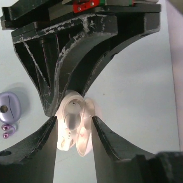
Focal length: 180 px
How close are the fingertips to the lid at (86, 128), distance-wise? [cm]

2.4

